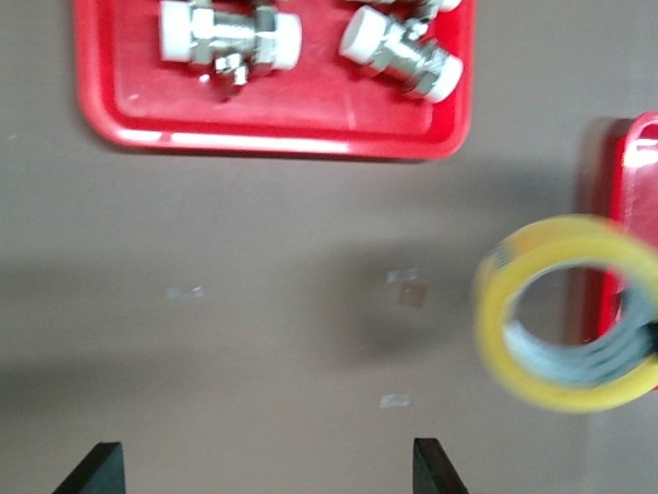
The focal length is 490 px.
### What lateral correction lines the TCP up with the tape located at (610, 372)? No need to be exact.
Estimate: 22 centimeters right.

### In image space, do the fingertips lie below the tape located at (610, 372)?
Yes.

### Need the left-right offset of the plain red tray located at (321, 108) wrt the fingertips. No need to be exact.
Roughly 3 centimeters right for the plain red tray located at (321, 108).

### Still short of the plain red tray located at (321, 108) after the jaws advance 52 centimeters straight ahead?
No

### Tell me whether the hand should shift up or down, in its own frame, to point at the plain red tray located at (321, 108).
To aim directly at the plain red tray located at (321, 108), the end effector must shift, in its own frame, up.

